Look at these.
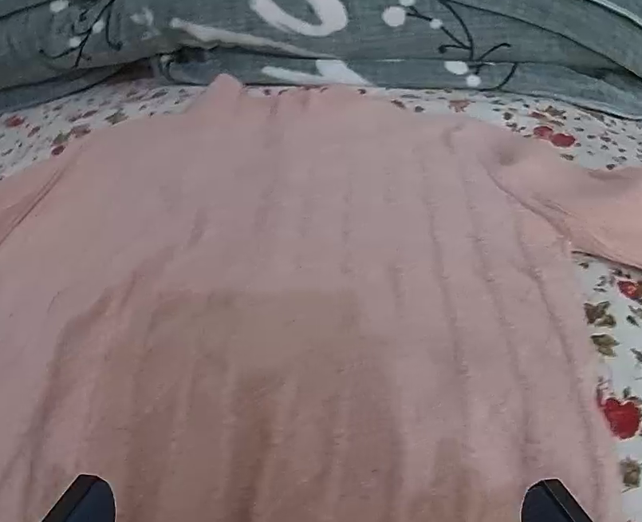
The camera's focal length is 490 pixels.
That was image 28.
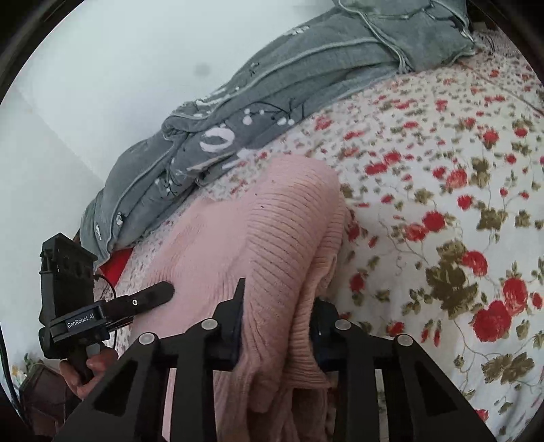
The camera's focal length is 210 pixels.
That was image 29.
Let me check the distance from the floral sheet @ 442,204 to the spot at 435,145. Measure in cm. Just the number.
8.0
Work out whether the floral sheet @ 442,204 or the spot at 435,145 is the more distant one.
spot at 435,145
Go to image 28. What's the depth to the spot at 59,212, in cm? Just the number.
30.9
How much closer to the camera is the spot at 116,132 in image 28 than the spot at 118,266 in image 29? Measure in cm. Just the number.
38.4
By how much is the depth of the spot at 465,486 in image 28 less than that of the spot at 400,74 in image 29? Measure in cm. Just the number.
12.1
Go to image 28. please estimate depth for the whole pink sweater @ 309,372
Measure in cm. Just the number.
19.6
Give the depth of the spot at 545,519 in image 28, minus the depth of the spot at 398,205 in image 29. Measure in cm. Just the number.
-4.3
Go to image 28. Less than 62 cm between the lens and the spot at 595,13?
Yes.
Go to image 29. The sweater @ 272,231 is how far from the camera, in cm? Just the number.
9.3
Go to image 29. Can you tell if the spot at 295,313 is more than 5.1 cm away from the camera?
Yes.
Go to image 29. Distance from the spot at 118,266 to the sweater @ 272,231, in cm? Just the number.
106.4
